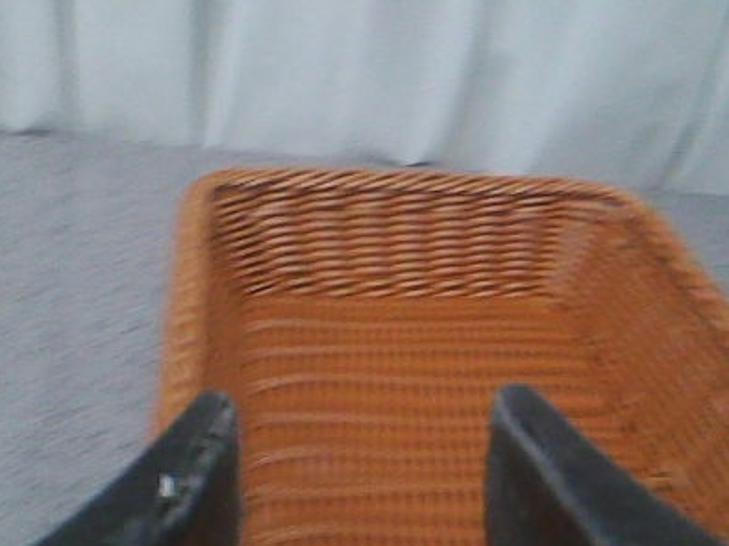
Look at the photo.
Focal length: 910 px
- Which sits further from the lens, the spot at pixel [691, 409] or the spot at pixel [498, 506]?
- The spot at pixel [691, 409]
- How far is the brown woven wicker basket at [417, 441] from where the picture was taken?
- About 386 millimetres
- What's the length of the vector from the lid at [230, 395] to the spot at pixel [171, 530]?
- I can't tell, because I don't see any lid.
